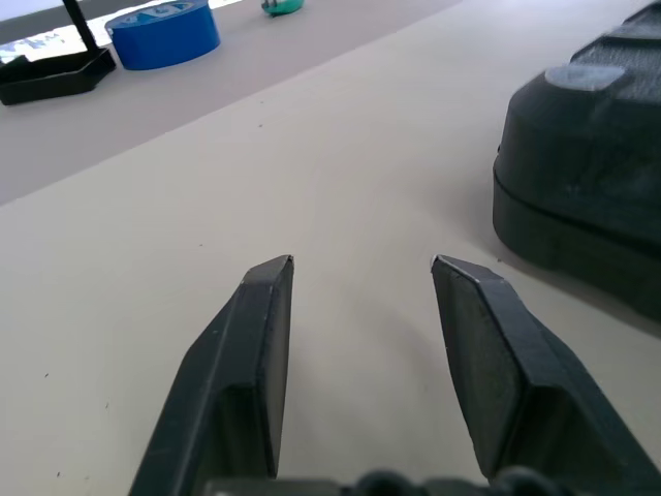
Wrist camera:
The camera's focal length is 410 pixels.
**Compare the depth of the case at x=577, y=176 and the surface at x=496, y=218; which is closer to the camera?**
The case at x=577, y=176.

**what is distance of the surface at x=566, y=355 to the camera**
About 6.3 cm.

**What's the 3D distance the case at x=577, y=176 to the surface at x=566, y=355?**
About 8.7 cm.

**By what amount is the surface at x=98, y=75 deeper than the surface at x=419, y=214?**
About 26.1 cm.

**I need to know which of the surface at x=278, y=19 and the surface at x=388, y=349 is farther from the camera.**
The surface at x=278, y=19.

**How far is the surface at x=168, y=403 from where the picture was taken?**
About 6.1 cm.

